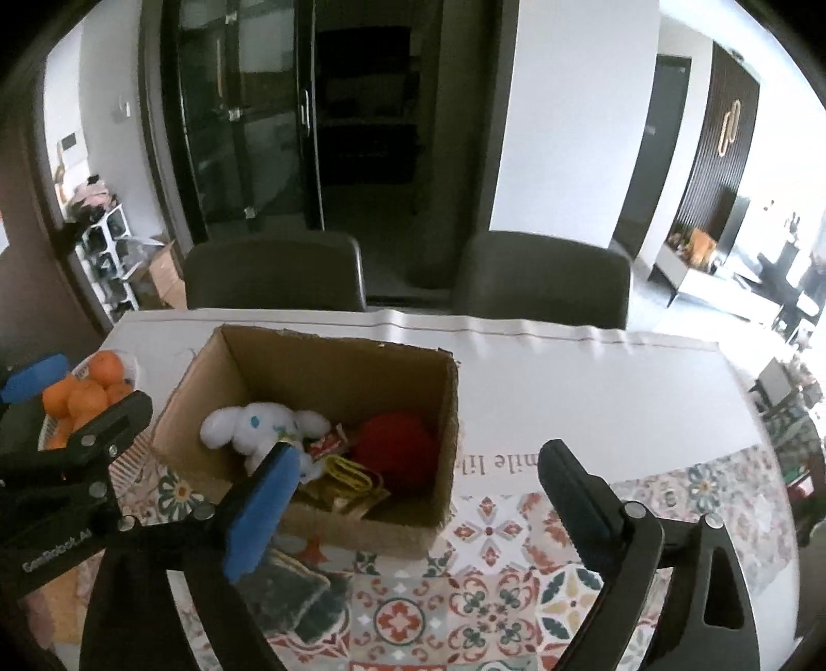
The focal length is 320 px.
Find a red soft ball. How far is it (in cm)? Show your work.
Location: (398, 444)
Endpoints: (381, 475), (424, 424)
Span in pixels = sqrt((424 - 381)^2 + (475 - 424)^2) = 67 px
Physical span: about 6.5 cm
Distance from the camera = focal length * physical span / span in pixels = 320 * 6.5 / 67 = 31.0 cm
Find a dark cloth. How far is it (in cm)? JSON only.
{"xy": [295, 598], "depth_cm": 21.0}
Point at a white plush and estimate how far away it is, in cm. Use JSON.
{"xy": [253, 420], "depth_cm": 28.1}
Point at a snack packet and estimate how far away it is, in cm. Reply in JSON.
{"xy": [324, 444], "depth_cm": 33.4}
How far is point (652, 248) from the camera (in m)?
2.091
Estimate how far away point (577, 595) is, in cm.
24.0
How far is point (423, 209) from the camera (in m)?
1.429
